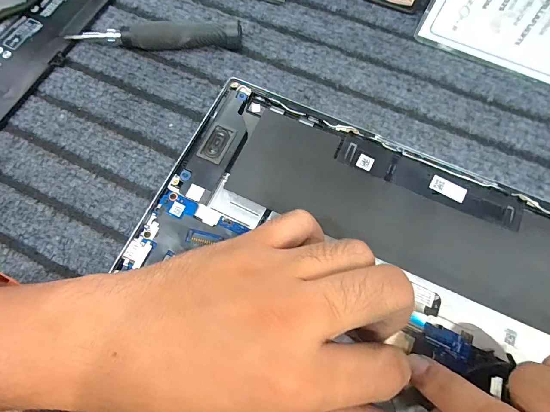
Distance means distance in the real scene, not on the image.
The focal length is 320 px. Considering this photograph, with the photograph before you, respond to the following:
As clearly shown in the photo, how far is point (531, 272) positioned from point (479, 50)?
0.563 feet

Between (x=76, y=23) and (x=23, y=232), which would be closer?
(x=23, y=232)

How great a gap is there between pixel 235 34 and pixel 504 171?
0.730ft

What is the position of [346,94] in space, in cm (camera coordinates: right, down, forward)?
(5.5, -8.7, 25.0)

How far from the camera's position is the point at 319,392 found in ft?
0.385

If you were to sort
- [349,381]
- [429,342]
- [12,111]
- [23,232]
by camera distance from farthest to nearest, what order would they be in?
[12,111], [23,232], [429,342], [349,381]

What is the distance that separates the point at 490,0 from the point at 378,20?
0.078 meters

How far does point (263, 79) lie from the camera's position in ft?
0.841

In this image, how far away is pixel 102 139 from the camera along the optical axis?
239 mm

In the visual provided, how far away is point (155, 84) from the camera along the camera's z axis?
0.827ft

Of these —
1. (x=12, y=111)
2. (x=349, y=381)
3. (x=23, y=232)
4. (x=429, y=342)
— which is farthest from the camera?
(x=12, y=111)

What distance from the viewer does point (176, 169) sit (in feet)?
0.719

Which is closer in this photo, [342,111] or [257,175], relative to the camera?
[257,175]

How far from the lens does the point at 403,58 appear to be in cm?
26.2

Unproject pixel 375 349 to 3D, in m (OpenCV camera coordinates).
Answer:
(0.040, 0.057, 0.135)

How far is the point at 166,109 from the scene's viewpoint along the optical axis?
24.7 centimetres

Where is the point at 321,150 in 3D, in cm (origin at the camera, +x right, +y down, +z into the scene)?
(3.3, -4.0, 22.8)

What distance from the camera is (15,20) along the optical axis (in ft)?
0.844

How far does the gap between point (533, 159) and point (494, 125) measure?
3.5 centimetres

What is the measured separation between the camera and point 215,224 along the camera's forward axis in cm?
21.3

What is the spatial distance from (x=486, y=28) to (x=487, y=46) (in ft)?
0.045

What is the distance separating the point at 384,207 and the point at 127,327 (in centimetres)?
16.5

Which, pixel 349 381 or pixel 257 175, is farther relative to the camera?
pixel 257 175
